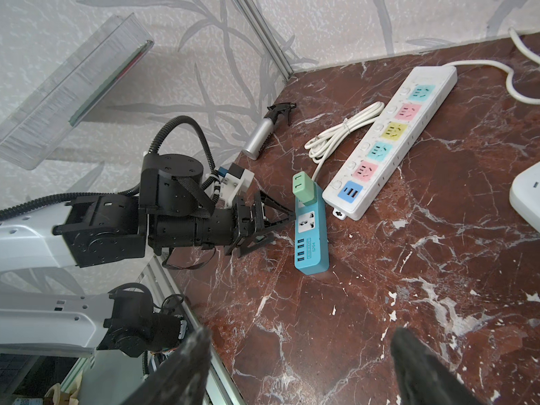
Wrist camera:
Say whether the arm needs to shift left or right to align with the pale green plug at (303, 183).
right
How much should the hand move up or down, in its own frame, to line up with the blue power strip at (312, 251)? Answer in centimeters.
14.6 centimeters down
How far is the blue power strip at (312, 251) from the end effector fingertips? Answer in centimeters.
28.6 centimeters
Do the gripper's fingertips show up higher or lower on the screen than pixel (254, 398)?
higher
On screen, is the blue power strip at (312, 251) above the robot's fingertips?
yes
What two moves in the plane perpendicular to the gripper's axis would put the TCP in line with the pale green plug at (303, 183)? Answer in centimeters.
1.4 centimeters right and 6.0 centimeters down
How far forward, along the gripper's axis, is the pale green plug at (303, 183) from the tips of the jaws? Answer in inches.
12.2 inches
